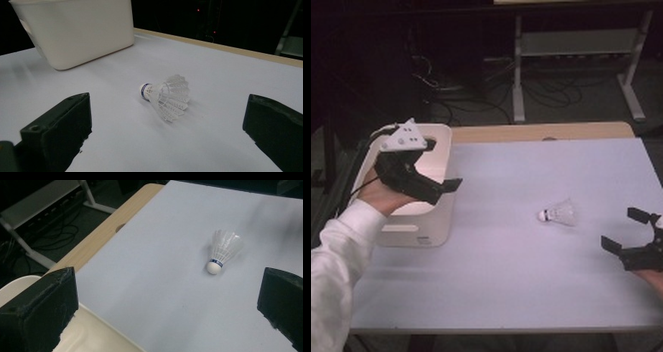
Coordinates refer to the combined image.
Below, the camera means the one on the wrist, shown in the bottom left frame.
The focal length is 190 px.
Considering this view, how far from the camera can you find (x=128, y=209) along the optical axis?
588mm

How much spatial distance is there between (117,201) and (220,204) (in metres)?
1.595

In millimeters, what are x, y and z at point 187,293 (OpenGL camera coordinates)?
(67, -51, -349)

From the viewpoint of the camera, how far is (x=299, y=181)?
32.0 cm

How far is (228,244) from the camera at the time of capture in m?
0.346

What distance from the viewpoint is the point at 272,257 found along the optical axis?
0.370 meters

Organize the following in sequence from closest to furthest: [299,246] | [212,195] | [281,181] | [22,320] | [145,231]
[22,320] < [281,181] < [299,246] < [145,231] < [212,195]

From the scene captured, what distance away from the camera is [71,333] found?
313mm

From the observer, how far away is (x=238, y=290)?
336mm

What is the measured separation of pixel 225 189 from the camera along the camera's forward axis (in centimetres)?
54.5

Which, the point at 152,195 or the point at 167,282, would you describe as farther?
the point at 152,195

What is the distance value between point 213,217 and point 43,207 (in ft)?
5.275

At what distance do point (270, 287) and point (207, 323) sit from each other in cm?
24.7

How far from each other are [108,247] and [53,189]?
1473mm

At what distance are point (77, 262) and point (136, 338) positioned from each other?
261 millimetres

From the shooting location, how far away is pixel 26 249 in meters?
1.466

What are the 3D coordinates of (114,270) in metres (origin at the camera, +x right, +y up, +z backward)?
(-0.082, -0.009, -0.417)

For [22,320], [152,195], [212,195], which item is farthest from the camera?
[152,195]

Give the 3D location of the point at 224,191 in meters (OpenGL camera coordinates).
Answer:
(0.216, 0.219, -0.539)

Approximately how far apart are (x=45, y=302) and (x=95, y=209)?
196.8 centimetres

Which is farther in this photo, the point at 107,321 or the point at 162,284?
the point at 162,284

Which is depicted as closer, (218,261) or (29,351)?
(29,351)

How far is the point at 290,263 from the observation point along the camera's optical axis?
353 millimetres
